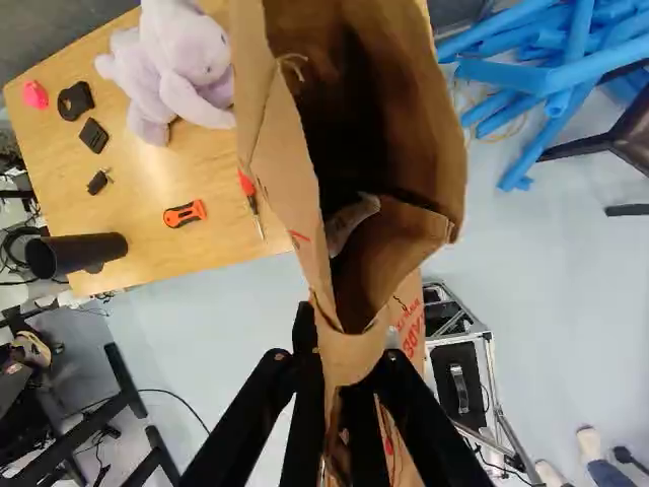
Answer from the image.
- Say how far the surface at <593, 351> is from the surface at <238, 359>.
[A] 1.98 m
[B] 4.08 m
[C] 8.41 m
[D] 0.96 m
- [A] 1.98 m
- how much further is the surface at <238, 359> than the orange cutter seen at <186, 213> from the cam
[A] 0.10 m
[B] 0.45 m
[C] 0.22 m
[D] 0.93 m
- [D] 0.93 m
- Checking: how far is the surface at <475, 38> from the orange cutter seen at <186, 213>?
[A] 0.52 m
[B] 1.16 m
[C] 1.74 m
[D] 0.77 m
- [B] 1.16 m
